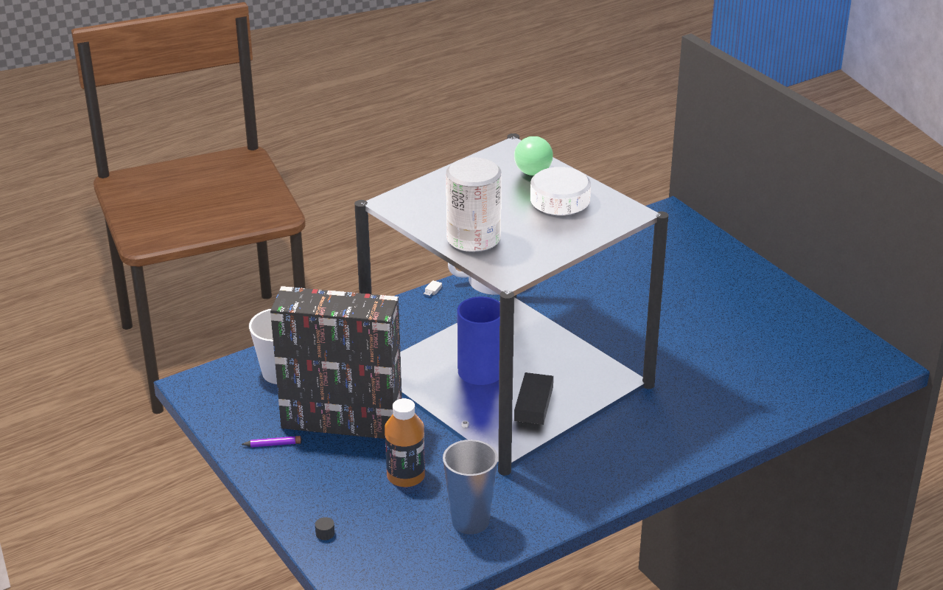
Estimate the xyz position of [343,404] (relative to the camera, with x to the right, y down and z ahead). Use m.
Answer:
(-0.183, 0.157, 2.223)

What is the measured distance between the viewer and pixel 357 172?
476.2 centimetres

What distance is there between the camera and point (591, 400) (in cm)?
230.8

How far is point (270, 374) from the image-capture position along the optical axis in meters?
2.34

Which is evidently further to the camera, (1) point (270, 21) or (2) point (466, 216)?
(1) point (270, 21)

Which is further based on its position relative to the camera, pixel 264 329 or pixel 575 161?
pixel 575 161

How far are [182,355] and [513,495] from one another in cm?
201.7

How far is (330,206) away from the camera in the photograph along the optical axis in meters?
4.60

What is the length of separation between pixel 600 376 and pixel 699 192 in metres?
0.53

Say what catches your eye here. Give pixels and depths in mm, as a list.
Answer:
- pen [273, 442]: 2230 mm
- cup [470, 484]: 2021 mm

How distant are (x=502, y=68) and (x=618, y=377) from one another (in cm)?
313.7

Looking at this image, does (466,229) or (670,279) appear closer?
(466,229)

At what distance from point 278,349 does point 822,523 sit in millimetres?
1100

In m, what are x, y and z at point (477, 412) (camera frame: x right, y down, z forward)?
(0.008, 0.173, 2.284)

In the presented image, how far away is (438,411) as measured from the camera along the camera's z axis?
2286 mm

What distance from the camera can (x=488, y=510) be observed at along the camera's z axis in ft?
6.80

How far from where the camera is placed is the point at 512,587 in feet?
10.86

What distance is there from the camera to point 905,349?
241.0cm
